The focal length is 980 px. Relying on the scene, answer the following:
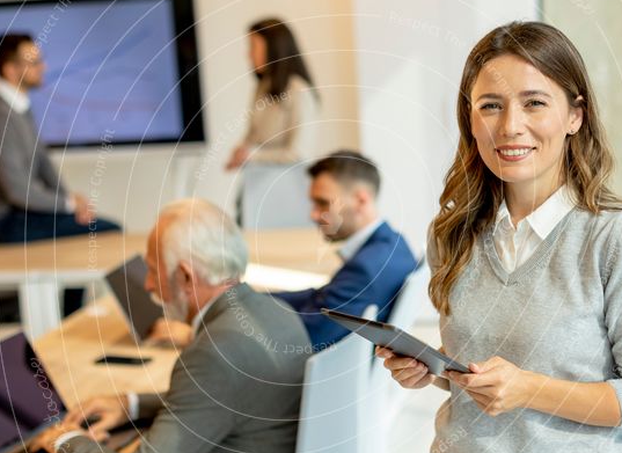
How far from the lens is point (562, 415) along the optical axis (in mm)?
1173

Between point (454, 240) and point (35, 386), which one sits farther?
point (35, 386)

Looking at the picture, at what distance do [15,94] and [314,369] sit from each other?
8.13 feet

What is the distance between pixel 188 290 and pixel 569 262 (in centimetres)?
90

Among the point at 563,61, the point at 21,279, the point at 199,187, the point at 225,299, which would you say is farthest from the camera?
the point at 199,187

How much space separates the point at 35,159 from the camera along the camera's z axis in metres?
4.36

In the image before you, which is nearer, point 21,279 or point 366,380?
point 366,380

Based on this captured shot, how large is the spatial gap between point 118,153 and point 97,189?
0.40 m

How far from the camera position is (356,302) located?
2.36 metres

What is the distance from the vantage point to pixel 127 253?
3445 mm

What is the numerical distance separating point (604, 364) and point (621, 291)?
0.38ft

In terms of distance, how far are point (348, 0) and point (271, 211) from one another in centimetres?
190

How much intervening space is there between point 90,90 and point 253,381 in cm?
421

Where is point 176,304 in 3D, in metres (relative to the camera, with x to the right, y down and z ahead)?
(-0.26, 0.15, 1.92)

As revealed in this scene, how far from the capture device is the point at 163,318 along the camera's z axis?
2.55m

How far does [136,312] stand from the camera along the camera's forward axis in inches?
103

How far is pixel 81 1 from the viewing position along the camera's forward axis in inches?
213

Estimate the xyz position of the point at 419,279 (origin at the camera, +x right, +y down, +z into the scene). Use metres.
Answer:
(0.26, 0.13, 2.33)

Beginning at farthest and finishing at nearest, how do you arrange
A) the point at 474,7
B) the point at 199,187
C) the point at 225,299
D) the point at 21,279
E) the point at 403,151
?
the point at 199,187 > the point at 403,151 > the point at 474,7 > the point at 21,279 > the point at 225,299

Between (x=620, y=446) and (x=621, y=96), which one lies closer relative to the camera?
(x=620, y=446)

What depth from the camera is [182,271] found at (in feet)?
6.19

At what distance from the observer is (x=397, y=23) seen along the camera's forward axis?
15.3 feet

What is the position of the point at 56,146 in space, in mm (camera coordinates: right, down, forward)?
(-1442, -451, 5599)
